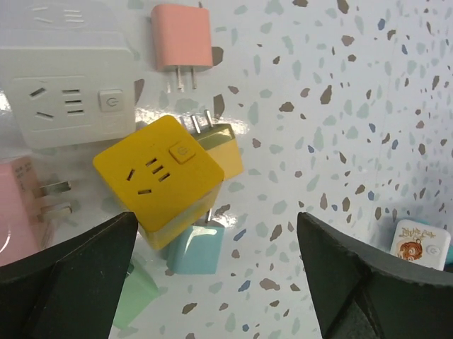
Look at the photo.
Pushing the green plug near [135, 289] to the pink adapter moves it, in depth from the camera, closer
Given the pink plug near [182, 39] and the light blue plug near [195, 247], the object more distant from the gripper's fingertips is the pink plug.
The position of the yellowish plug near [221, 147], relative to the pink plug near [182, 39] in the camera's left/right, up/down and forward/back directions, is 28 mm to the right, 76 mm down and 26 mm forward.
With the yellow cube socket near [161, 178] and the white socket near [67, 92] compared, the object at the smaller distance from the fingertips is the yellow cube socket.
